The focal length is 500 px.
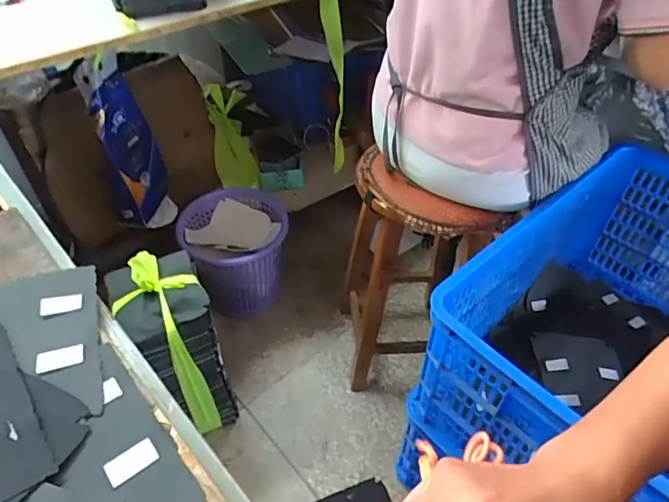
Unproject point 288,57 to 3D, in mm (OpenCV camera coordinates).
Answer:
(-146, -608, 1581)

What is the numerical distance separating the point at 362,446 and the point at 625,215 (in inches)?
30.28

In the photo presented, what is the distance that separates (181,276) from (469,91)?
657 millimetres

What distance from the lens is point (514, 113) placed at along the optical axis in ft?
2.340

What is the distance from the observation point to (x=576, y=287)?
1.058 m

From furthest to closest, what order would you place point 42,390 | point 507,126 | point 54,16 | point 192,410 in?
point 54,16 > point 192,410 > point 507,126 > point 42,390

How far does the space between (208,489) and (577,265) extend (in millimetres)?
1029

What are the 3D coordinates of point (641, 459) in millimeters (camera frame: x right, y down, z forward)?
(165, 112, 270)

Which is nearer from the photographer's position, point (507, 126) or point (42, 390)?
point (42, 390)

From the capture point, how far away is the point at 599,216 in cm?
102.4

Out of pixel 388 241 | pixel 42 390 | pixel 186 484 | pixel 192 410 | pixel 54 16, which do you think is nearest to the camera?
pixel 186 484

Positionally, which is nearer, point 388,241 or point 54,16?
point 388,241

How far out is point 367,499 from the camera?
1.095 metres

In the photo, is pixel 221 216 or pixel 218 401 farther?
pixel 221 216

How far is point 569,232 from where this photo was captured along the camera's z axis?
3.432 feet

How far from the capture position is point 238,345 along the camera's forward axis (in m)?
1.466

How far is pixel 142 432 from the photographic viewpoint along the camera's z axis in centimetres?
40.2

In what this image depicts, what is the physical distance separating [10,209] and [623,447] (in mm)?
669

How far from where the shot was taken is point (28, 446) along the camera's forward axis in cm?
38.8

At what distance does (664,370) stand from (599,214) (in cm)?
77.5

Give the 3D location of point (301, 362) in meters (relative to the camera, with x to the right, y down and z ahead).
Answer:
(-0.089, 0.304, 1.370)

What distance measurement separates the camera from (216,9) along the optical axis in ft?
3.892

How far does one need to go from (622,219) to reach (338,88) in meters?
0.914
